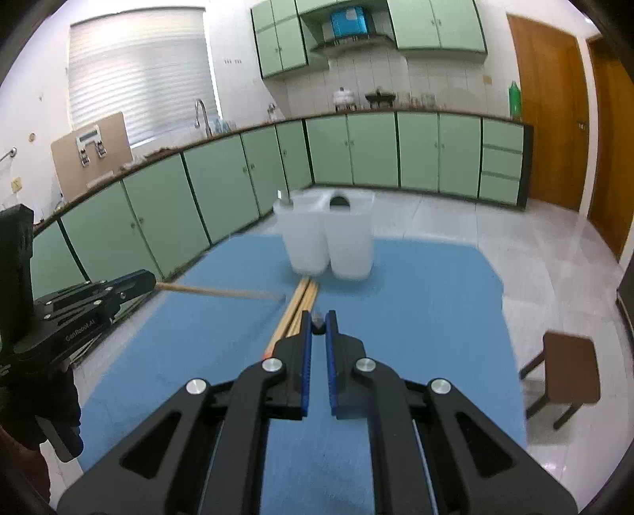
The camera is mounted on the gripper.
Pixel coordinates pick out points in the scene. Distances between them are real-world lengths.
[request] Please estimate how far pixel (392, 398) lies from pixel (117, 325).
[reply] 162 cm
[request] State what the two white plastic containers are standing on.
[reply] The blue-covered table
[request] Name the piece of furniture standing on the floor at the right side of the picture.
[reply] It is a small brown stool.
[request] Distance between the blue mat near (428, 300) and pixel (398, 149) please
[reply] 188 cm
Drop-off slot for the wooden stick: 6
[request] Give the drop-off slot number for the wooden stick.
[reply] Slot 6
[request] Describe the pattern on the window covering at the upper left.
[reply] It has horizontal stripes formed by its slats.
